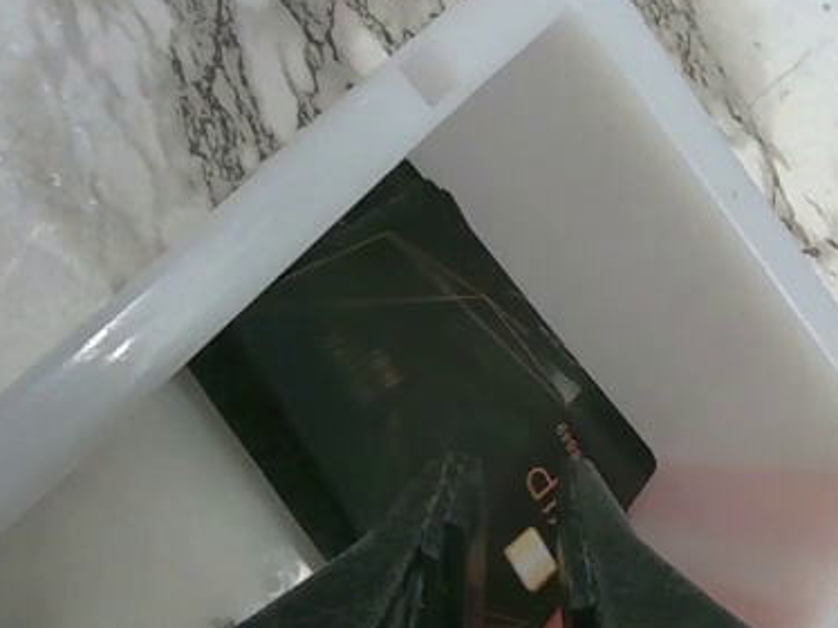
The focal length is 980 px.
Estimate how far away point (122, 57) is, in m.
0.181
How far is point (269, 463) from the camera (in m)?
0.179
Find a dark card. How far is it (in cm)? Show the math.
Pixel: (390, 364)
Edge pixels: (306, 529), (552, 335)
Apparent size = sqrt((552 - 306)**2 + (529 - 335)**2) = 313 px
Real size ~ 6.5 cm
Distance = focal length * real size / apparent size = 980 * 6.5 / 313 = 20.4 cm
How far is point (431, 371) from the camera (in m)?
0.196
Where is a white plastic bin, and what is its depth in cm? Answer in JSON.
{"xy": [529, 102], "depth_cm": 16.0}
